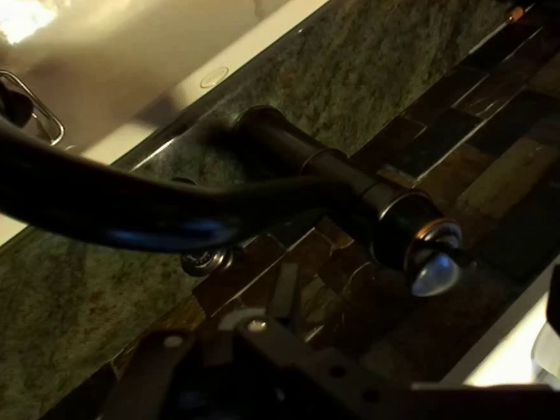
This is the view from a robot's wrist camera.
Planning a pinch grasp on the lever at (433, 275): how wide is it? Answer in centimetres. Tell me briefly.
The width of the lever at (433, 275) is 3.1 cm.

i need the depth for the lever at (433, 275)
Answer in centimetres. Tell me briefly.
The lever at (433, 275) lies at roughly 27.6 cm from the camera.

